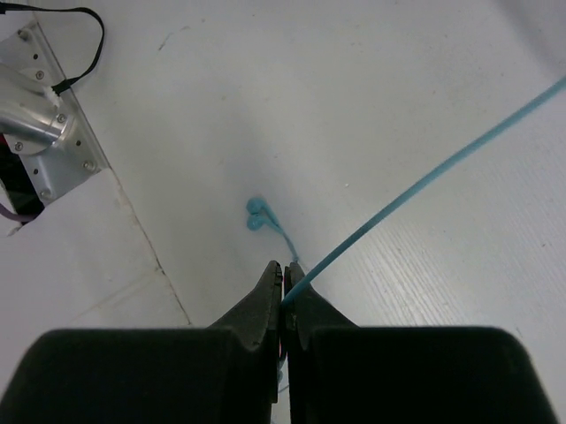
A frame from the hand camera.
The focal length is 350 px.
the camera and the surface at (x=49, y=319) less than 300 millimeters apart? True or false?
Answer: false
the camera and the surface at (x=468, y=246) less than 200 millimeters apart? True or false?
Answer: false
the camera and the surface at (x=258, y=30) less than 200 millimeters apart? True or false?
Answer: false
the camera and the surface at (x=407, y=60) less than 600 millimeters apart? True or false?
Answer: true
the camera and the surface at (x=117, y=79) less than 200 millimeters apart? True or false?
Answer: false
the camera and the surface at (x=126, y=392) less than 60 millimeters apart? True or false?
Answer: true
